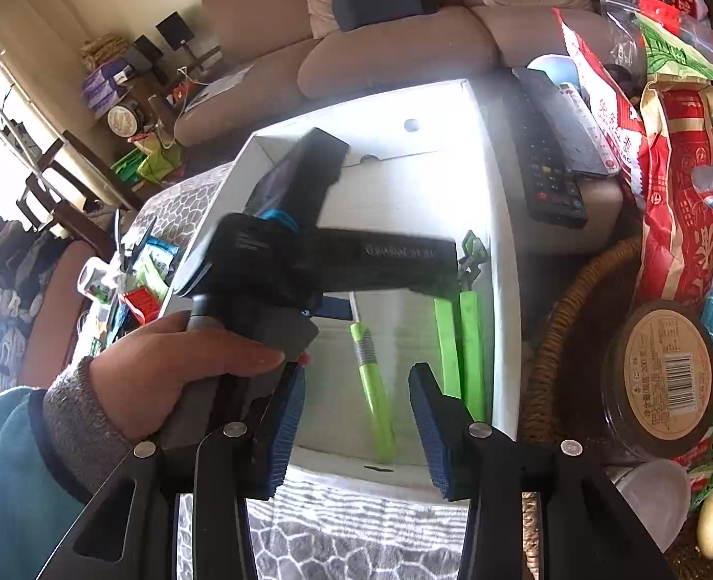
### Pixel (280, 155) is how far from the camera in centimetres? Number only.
43.3

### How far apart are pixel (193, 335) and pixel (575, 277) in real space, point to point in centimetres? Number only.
25.1

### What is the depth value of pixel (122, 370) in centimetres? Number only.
10.9

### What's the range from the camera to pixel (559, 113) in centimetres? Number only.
20.6

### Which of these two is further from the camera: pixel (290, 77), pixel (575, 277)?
pixel (290, 77)

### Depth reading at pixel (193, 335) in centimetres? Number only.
13.0

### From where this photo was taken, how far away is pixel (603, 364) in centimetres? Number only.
14.0

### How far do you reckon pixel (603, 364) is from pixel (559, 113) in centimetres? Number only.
21.6

